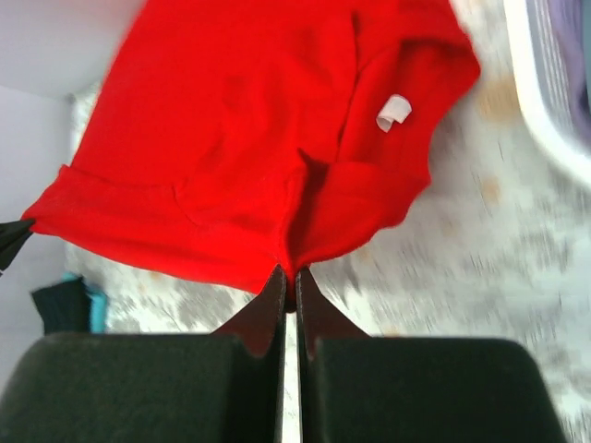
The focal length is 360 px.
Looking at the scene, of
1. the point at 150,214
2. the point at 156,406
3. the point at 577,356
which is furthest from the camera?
the point at 150,214

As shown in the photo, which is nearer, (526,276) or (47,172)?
(526,276)

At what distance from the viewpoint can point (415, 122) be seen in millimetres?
260

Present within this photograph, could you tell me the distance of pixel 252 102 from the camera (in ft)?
1.130

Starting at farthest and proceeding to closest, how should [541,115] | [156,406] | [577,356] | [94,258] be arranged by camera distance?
[94,258], [577,356], [541,115], [156,406]

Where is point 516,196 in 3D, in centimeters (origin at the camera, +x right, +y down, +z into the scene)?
(15.7, -2.1, 25.6)

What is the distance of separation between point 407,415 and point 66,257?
929 mm

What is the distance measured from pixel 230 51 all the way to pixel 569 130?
0.307m

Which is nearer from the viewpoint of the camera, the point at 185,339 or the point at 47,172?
the point at 185,339

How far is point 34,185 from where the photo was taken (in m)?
0.806

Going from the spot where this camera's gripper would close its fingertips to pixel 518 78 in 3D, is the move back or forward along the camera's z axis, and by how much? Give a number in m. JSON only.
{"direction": "forward", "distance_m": 0.034}

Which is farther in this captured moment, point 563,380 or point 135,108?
point 135,108

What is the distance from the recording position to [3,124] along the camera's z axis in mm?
772

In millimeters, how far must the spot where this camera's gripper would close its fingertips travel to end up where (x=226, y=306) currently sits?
317

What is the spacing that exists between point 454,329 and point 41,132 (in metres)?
0.943

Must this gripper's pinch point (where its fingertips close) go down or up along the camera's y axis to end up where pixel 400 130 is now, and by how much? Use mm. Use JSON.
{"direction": "up", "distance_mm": 88}

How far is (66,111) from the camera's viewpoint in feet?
2.860

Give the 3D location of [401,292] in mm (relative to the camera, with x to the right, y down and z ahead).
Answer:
(89, 56, 306)

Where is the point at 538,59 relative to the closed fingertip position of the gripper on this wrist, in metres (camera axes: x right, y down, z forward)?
(0.125, -0.104, 0.034)

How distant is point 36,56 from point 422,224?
2.531 ft

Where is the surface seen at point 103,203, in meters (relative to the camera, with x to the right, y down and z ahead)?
(-0.231, -0.027, 0.434)

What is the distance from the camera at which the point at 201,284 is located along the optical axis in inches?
18.89

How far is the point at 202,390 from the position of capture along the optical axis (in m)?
0.031

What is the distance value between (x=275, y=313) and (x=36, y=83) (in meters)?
0.947

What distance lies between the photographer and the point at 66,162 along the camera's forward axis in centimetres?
86.0

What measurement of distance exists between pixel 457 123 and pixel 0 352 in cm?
92.0

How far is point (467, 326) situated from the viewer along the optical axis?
0.271m
